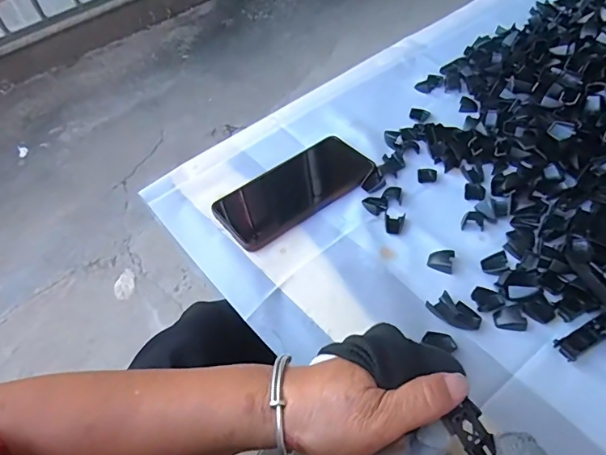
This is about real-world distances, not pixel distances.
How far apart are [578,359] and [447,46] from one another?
461 millimetres

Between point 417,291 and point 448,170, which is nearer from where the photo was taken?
point 417,291

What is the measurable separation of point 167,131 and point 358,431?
1.22 metres

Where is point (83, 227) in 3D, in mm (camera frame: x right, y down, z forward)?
(-530, 1, 1104)

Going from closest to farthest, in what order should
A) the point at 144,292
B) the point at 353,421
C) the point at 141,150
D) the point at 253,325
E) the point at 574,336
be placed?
the point at 353,421, the point at 574,336, the point at 253,325, the point at 144,292, the point at 141,150

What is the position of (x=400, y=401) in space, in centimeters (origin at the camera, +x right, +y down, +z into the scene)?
(5.1, 9.1, 23.9)

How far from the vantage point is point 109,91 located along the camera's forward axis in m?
1.46

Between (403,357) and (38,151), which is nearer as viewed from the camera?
(403,357)

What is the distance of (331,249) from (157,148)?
979 mm

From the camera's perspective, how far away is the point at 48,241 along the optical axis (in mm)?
1080

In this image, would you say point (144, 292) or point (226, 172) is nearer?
point (226, 172)

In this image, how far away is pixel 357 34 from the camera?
162.8cm

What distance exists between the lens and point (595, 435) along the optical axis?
0.31 m

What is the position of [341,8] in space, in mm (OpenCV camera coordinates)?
(141, -813, 1697)

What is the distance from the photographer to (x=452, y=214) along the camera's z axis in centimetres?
44.0

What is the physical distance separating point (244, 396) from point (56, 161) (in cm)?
124.0

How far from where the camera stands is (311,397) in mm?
251

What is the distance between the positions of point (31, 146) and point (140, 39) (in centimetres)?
54.7

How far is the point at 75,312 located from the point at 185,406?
2.720 feet

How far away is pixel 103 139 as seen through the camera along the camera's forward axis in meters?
1.31

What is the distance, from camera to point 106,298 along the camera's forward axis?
0.99 m

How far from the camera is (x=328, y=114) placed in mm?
559

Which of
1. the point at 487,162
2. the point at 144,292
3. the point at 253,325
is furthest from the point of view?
the point at 144,292
